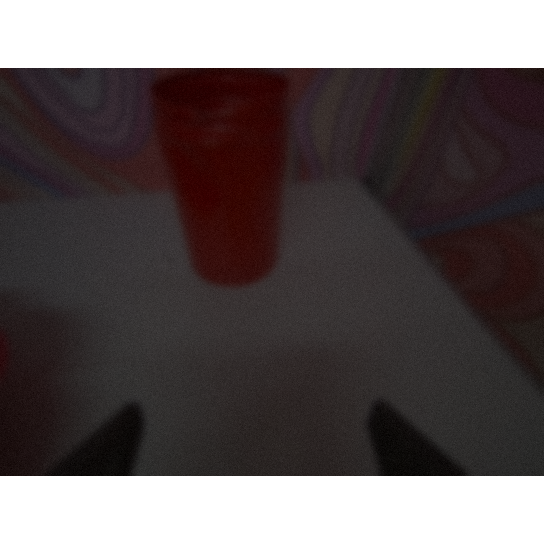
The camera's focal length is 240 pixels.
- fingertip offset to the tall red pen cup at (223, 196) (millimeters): left: 23 / up: 59 / forward: 127
